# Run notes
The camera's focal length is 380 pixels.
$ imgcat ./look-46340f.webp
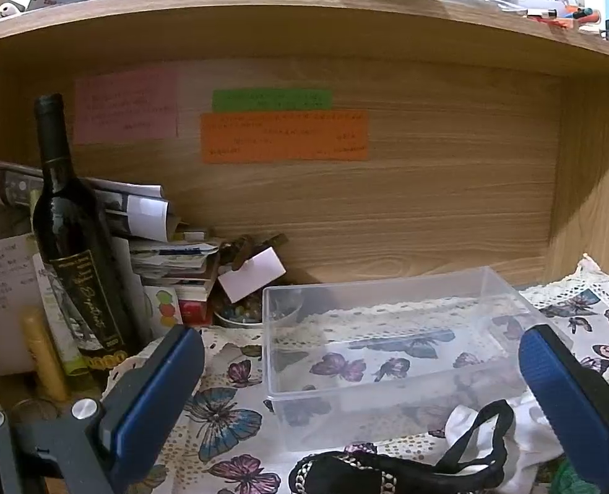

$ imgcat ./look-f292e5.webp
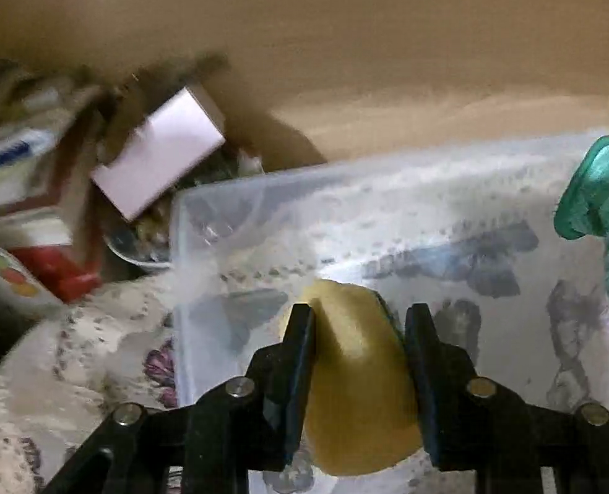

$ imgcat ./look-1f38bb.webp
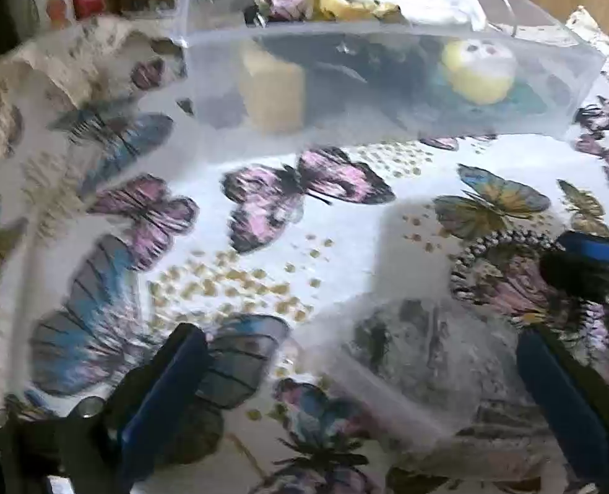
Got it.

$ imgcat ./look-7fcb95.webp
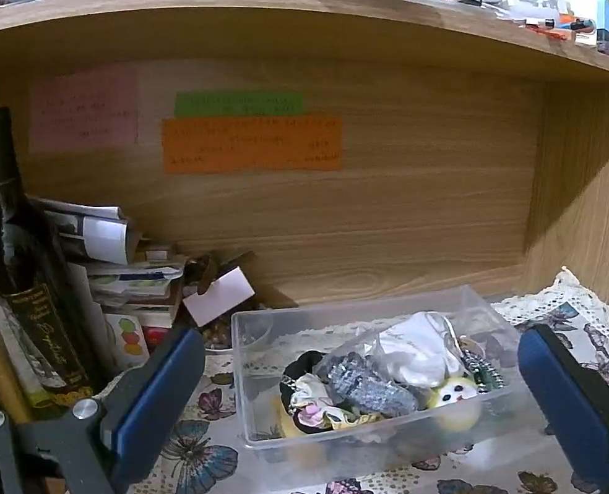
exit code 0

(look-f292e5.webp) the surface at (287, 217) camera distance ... 22.0 centimeters.
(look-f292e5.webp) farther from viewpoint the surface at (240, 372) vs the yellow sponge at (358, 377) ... The surface at (240, 372).
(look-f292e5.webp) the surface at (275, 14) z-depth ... 20.8 centimeters.
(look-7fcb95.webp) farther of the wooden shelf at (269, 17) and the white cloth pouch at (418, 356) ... The white cloth pouch.
